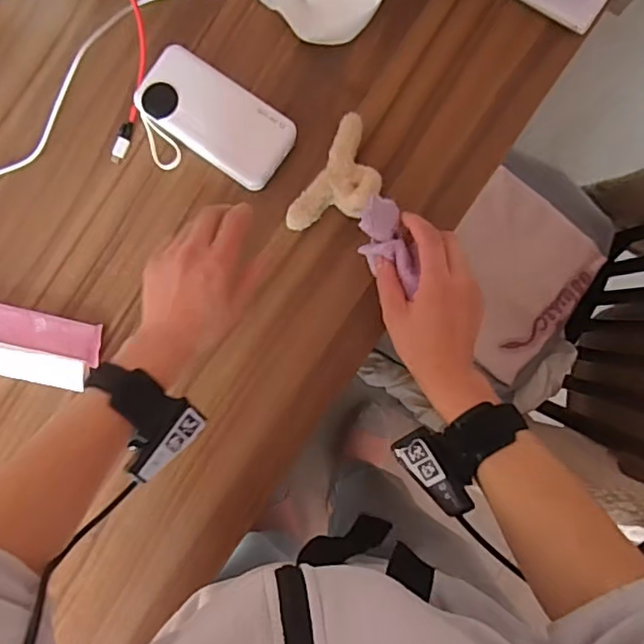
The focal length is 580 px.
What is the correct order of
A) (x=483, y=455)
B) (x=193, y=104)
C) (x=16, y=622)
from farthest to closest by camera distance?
(x=193, y=104)
(x=483, y=455)
(x=16, y=622)

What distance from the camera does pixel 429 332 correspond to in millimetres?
468

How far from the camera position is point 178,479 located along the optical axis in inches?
20.75

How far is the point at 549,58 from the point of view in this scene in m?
0.570

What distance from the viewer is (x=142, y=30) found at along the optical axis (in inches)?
20.51

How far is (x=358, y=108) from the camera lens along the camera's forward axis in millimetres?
555

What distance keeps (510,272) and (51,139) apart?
1.911 ft

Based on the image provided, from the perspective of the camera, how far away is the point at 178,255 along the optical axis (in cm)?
43.2

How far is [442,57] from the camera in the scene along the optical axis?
560 millimetres

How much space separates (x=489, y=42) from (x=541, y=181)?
29.5 centimetres

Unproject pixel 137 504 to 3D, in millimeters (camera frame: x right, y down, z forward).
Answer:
(-174, 171, 523)

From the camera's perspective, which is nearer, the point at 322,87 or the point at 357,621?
the point at 357,621

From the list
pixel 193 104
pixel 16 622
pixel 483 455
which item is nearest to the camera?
pixel 16 622

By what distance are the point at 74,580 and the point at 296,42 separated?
55.1 centimetres

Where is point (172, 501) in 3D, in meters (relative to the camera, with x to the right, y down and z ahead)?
(-0.142, 0.167, 0.526)

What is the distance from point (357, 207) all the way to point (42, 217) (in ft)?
1.001

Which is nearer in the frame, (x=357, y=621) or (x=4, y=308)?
(x=357, y=621)

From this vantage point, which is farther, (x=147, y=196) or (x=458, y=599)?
(x=147, y=196)

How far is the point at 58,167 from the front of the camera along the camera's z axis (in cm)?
54.0

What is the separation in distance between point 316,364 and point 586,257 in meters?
0.449

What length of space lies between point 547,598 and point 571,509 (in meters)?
0.060

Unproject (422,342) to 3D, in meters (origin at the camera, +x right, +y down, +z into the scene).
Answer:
(0.074, 0.016, 0.472)

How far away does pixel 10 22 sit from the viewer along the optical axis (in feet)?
1.791
